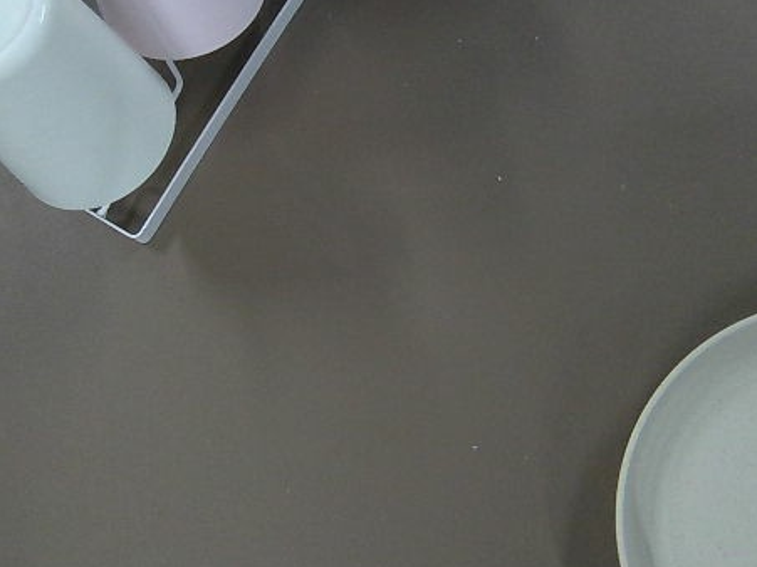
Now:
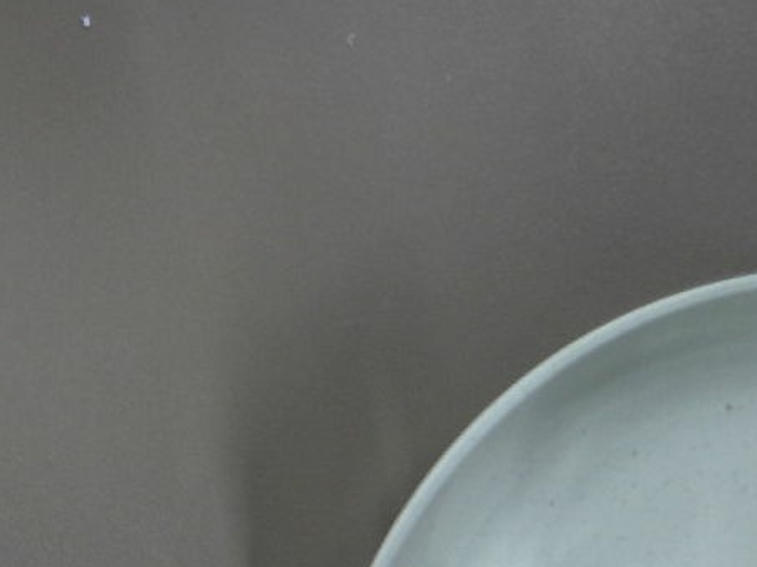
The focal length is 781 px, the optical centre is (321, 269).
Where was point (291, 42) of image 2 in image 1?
[593, 186]
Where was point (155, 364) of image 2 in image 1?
[531, 330]
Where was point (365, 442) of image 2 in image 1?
[628, 369]
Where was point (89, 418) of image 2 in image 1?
[502, 352]
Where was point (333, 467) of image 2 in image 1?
[613, 379]
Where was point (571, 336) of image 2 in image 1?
[728, 325]
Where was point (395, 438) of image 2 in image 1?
[642, 368]
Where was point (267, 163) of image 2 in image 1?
[582, 241]
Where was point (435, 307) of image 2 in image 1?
[662, 310]
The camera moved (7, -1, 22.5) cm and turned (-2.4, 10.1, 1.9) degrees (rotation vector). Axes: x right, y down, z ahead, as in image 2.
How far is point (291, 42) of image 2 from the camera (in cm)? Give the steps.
In image 1: (593, 186)
Lens distortion: small
Corrected for the turn = (593, 186) rotated by (2.4, -10.1, -1.9) degrees = (444, 151)
Disparity in x = 444 - 291 = 153 px
Pixels from centre = 444 - 321 = 123 px
Depth = (focal length · move right - pixels from centre · move ahead) / disparity = (781 · 7 - 123 · 22.5) / 153 = (5467 - 2767.5) / 153 = 2699.5 / 153 = 17.6 cm
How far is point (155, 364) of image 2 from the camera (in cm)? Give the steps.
In image 1: (531, 330)
Lens distortion: small
Corrected for the turn = (531, 330) rotated by (2.4, -10.1, -1.9) degrees = (390, 291)
Disparity in x = 390 - 155 = 235 px
Pixels from centre = 390 - 321 = 69 px
Depth = (focal length · move right - pixels from centre · move ahead) / disparity = (781 · 7 - 69 · 22.5) / 235 = (5467 - 1552.5) / 235 = 3914.5 / 235 = 16.7 cm
